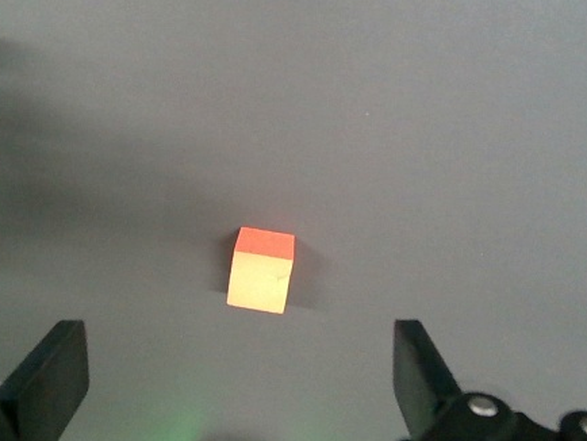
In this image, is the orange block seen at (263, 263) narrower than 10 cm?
Yes.

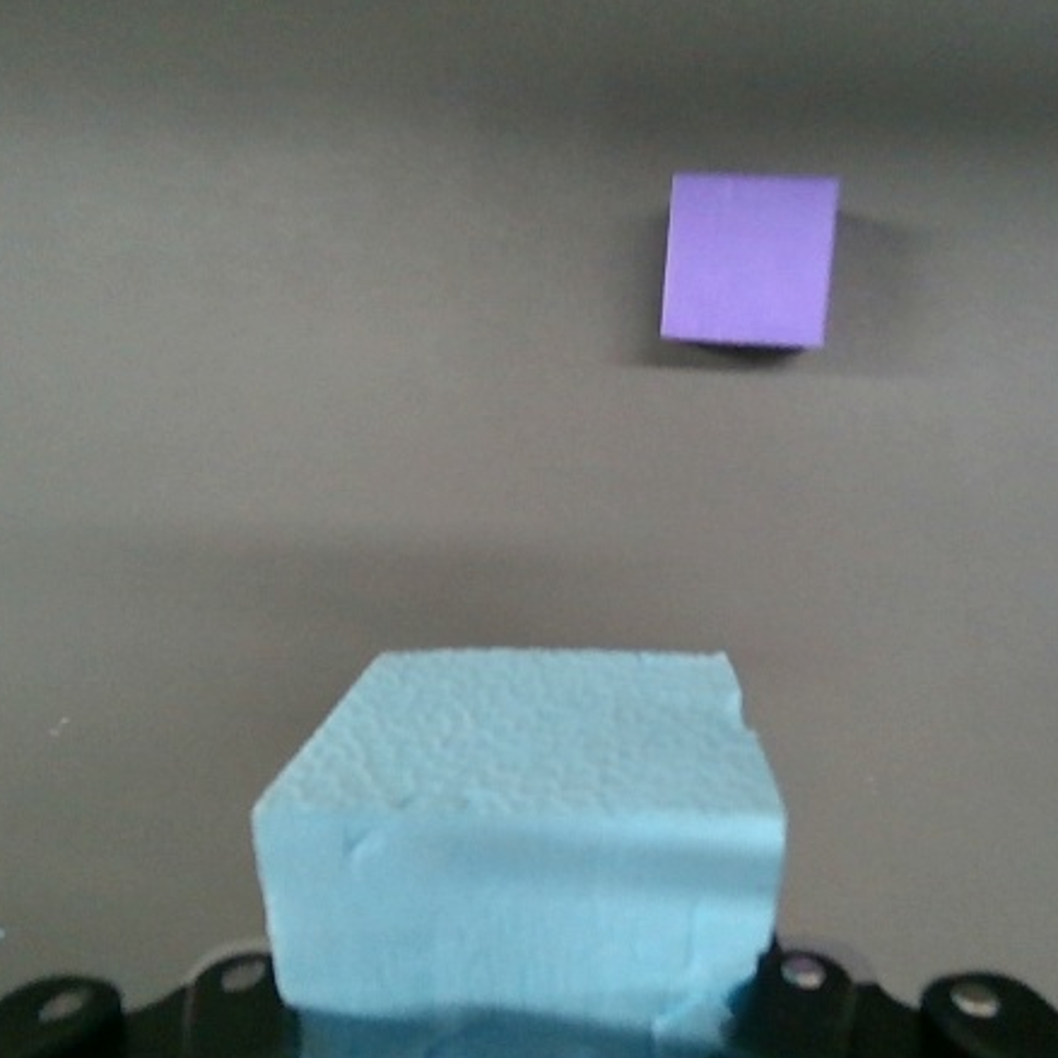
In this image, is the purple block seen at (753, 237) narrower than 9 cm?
Yes.

